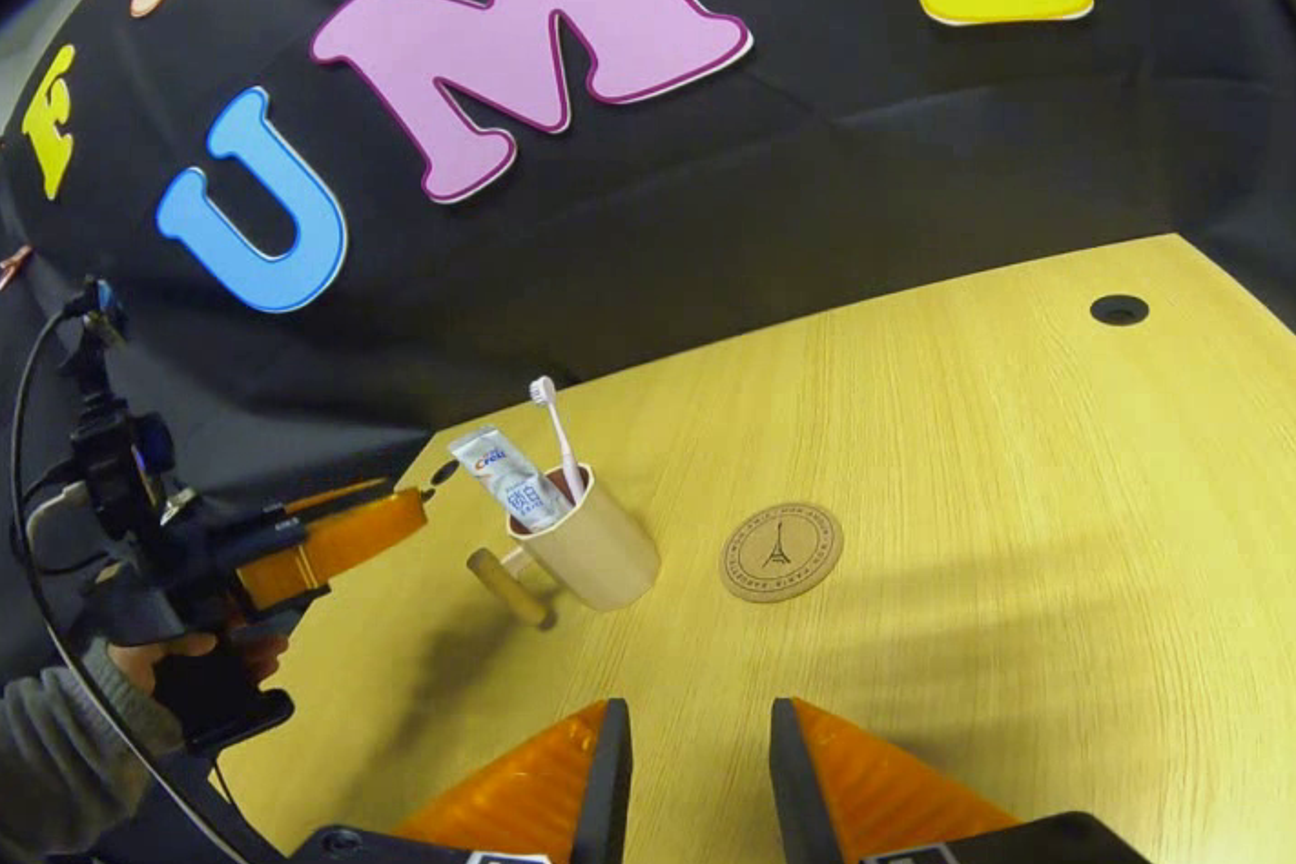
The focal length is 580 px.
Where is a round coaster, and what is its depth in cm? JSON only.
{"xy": [784, 549], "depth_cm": 39.1}
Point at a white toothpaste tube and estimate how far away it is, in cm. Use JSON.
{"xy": [485, 452], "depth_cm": 38.1}
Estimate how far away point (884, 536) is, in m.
0.36
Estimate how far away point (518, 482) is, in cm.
39.6
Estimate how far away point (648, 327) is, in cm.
67.2
